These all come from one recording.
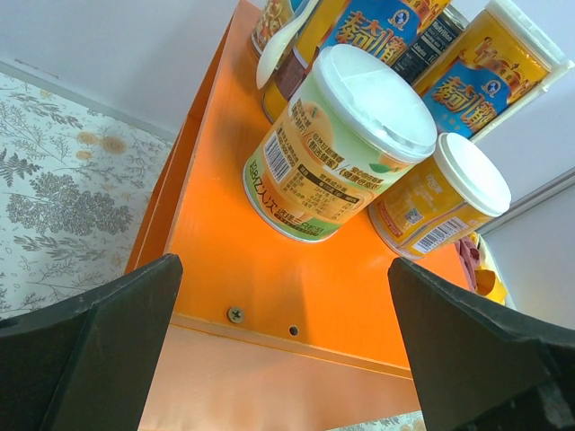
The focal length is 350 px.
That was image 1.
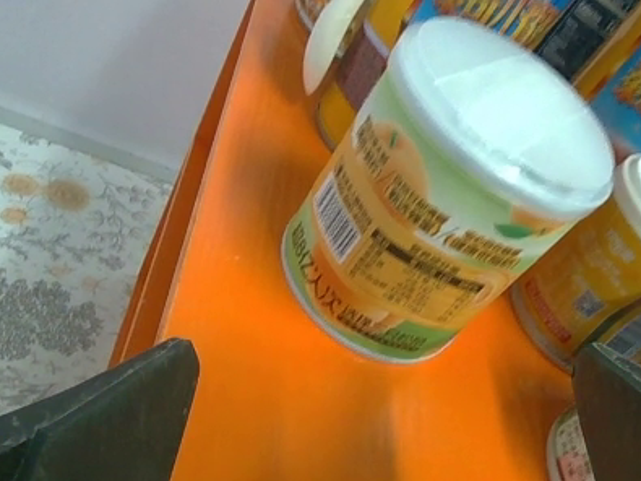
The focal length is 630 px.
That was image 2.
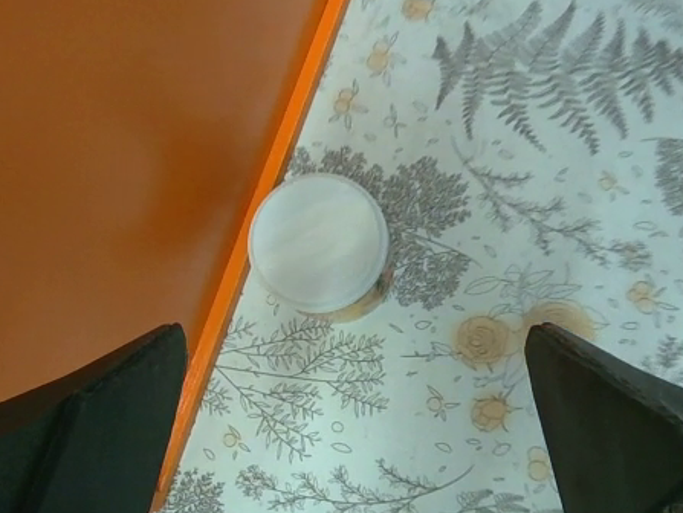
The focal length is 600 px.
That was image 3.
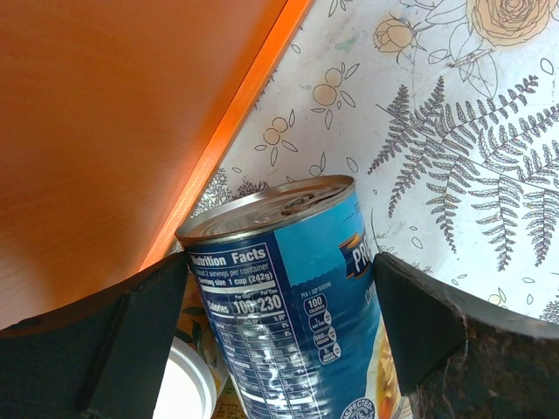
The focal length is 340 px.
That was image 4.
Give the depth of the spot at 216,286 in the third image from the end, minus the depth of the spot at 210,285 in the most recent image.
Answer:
0.08 metres
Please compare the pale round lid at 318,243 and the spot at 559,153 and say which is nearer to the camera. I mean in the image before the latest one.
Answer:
The pale round lid at 318,243
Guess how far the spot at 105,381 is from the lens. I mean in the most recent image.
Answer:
Roughly 0.08 metres
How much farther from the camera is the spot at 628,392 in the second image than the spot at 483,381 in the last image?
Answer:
0.04 metres
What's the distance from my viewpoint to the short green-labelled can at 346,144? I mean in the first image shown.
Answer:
Roughly 0.16 metres
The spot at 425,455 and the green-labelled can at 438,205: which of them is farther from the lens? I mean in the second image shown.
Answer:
The spot at 425,455
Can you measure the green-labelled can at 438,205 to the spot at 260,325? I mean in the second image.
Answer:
Roughly 0.07 metres
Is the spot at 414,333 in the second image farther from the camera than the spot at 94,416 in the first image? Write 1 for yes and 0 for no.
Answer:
1
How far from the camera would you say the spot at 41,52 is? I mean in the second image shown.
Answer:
Roughly 0.65 metres
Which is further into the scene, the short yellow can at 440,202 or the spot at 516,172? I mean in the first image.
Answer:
The spot at 516,172
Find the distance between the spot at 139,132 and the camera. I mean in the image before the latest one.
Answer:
Roughly 0.23 metres
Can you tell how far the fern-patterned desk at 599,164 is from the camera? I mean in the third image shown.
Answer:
Roughly 0.34 metres
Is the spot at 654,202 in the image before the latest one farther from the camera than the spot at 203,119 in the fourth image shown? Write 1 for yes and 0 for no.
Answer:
1
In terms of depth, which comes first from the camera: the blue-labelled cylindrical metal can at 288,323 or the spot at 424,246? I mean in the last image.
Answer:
The blue-labelled cylindrical metal can at 288,323
